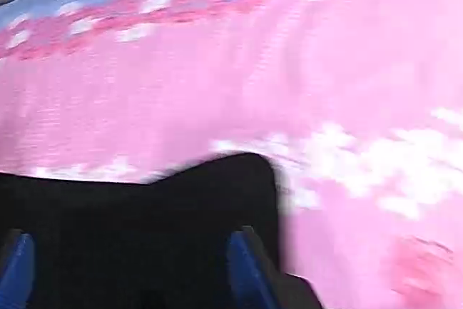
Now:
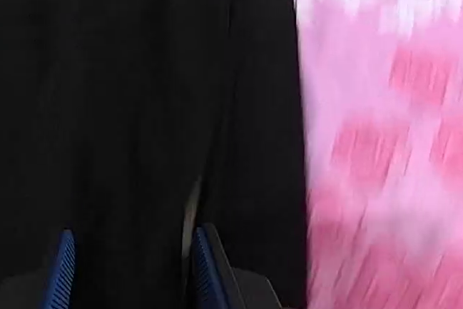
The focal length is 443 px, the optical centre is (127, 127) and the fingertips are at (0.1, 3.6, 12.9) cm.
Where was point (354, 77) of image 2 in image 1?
[354, 263]
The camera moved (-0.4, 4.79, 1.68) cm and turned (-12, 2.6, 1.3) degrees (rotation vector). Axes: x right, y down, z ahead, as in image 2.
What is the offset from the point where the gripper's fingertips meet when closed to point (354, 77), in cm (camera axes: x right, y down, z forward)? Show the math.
In image 1: (354, 263)
Lens distortion: too large to triangulate
Depth ≈ 19.2 cm
Right of the camera ≈ 10.9 cm
Down from the camera ≈ -2.4 cm
From the fingertips = (right, down, depth) − fingertips = (10.9, -2.4, 19.2) − (0.1, 3.6, 12.9) = (10.8, -6.0, 6.3) cm
Is that point where the fingertips would close? no
